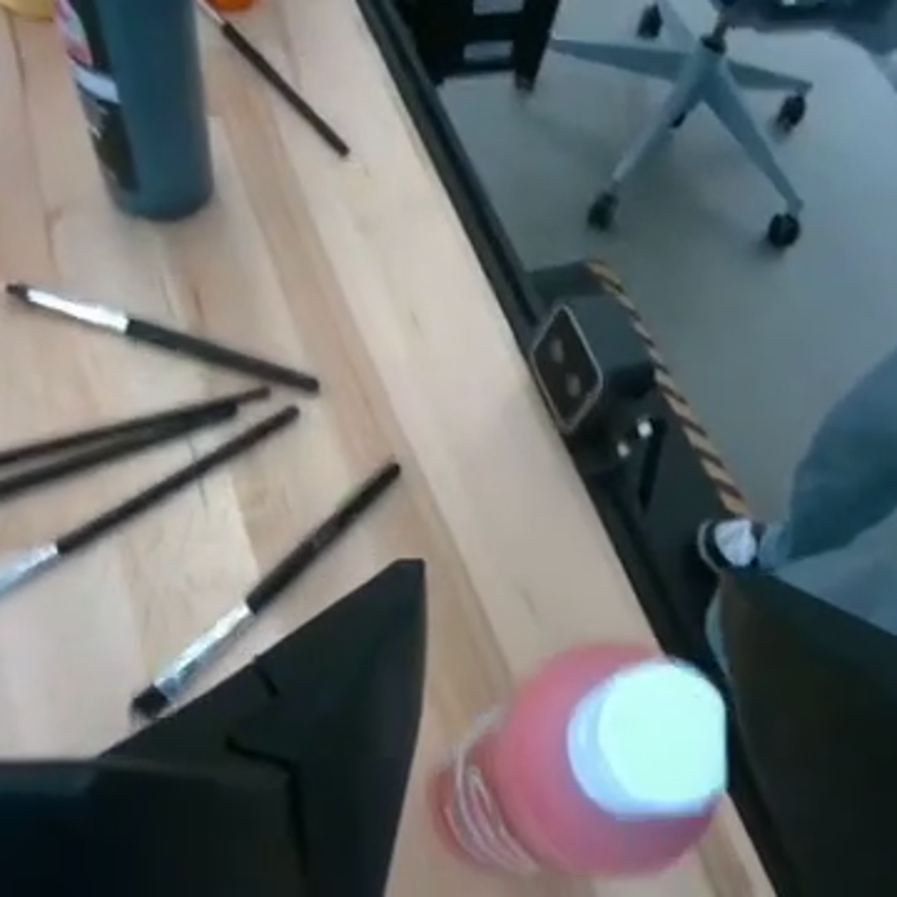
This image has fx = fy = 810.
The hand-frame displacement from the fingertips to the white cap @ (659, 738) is 0.8 inches right, 1.8 inches down and 1.1 inches forward.
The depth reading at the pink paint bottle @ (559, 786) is 6.5 inches.
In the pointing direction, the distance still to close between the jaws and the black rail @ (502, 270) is 12.4 inches.
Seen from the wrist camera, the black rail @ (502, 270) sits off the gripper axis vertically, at 0.2 inches up.
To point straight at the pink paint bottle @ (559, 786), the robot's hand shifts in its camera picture down.
